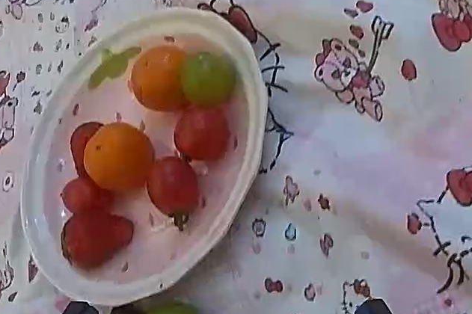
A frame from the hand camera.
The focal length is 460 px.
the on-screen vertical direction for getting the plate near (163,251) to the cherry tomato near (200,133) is up
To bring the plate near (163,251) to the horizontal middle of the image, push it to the right.
